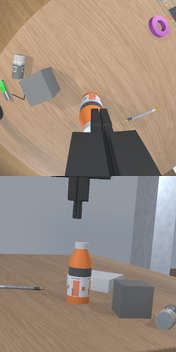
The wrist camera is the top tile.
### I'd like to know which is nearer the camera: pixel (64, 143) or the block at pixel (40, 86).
The block at pixel (40, 86) is closer to the camera.

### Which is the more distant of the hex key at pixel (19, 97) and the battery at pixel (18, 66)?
Probably the hex key.

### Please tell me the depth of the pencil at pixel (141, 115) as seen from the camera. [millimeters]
Maybe 286 mm.

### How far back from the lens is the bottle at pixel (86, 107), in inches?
7.7 in from the camera.

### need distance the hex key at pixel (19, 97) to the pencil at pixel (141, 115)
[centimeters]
Roughly 36.6 cm.

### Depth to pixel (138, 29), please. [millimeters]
About 226 mm.

